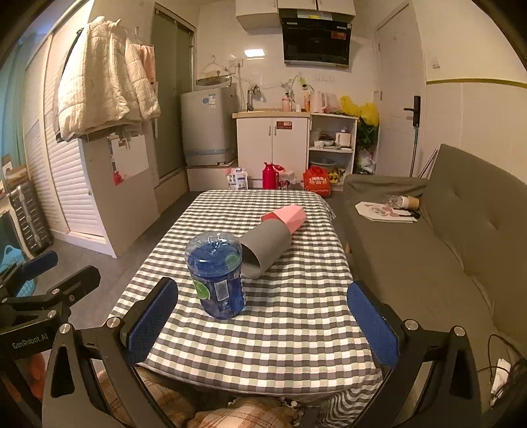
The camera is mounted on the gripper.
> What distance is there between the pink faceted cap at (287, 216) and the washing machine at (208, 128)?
~173.7 centimetres
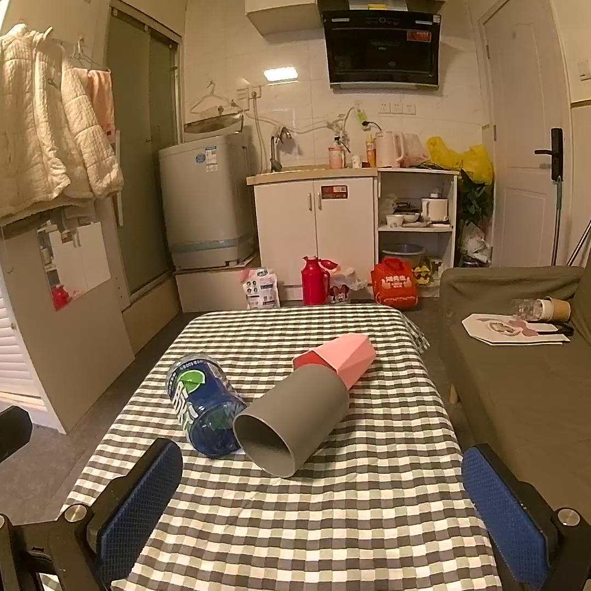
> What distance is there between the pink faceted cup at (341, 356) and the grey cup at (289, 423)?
~12.0 centimetres
